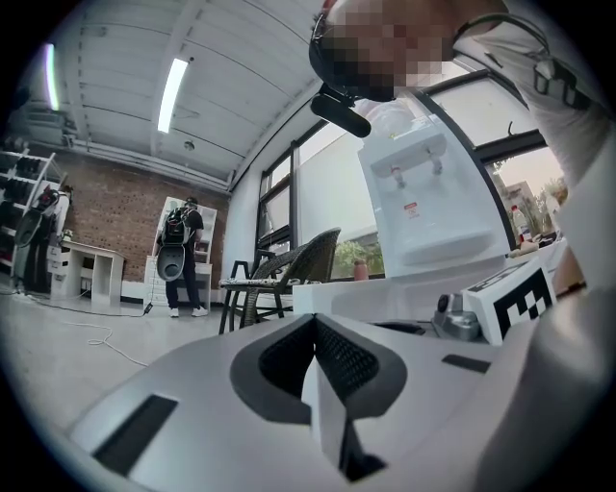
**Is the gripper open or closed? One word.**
Closed

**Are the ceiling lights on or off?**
The ceiling lights are on.

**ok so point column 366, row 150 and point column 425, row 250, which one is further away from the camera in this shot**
Point column 366, row 150.

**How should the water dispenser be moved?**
Keep it upright and support it firmly from the base so it doesn't tip or spill.

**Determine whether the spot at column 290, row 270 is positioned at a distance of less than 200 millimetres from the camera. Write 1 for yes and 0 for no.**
0

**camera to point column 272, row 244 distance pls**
1974 millimetres.

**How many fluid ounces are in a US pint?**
There are 16 US fluid ounces in a US pint.

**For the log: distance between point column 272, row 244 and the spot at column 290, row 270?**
1616 millimetres.

